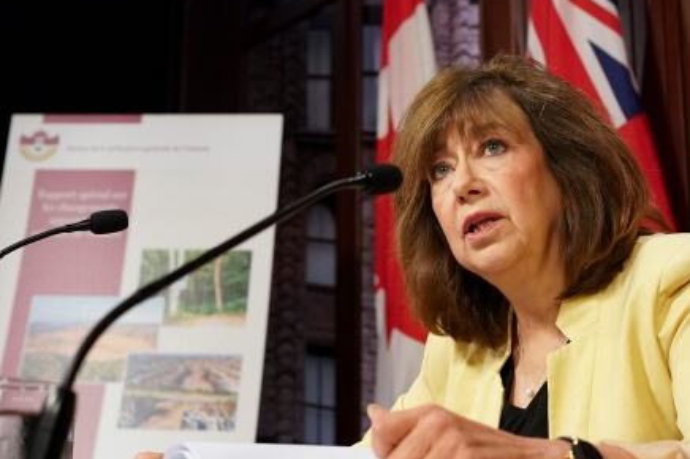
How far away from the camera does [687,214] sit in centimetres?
269

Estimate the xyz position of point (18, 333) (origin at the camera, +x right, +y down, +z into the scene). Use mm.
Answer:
(-1041, 329, 3622)

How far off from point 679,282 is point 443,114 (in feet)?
1.58

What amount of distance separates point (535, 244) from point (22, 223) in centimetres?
251

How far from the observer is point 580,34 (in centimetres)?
274

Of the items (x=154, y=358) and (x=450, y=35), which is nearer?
(x=154, y=358)

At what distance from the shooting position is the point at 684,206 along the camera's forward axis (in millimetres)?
2686

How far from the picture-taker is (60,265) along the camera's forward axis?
369 cm

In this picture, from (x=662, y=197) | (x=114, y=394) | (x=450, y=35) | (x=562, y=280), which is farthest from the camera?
(x=450, y=35)

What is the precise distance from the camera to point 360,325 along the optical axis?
15.5ft

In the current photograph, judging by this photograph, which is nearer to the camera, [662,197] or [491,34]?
[662,197]

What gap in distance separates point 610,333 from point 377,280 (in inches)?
92.5

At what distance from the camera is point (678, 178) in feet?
8.87

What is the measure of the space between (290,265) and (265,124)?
1.86m

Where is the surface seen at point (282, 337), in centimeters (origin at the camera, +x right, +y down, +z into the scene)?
(-30, 53, 551)

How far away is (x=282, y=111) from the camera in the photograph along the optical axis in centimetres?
574

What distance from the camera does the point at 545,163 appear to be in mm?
1703

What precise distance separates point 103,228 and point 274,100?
4.19 metres

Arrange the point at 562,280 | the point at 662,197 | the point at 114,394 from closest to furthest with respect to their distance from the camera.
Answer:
the point at 562,280, the point at 662,197, the point at 114,394

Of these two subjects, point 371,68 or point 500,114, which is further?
point 371,68

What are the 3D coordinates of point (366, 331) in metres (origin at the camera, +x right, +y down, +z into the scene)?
(0.09, 0.43, 4.76)

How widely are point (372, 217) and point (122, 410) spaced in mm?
1671

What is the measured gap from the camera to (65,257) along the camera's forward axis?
3.70m
